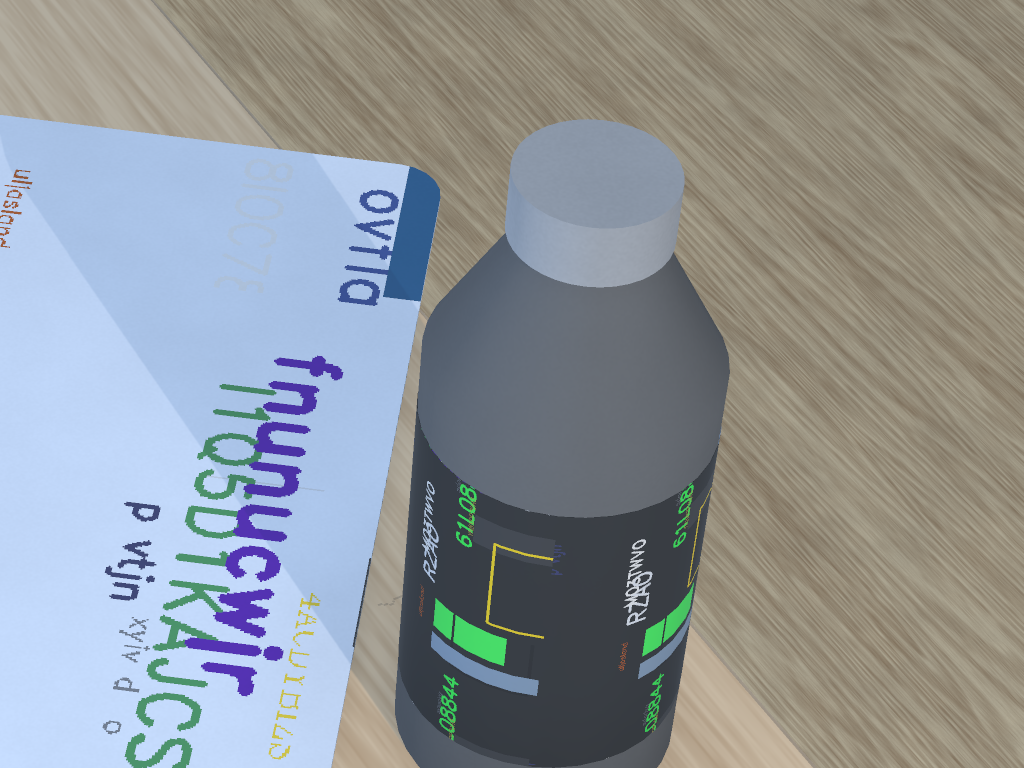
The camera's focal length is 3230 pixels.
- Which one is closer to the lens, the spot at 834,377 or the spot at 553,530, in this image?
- the spot at 553,530
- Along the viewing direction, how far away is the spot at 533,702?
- 0.603 meters
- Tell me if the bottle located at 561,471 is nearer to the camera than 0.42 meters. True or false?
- false
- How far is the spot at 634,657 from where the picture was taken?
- 0.601 meters
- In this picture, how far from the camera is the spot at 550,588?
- 0.582 meters
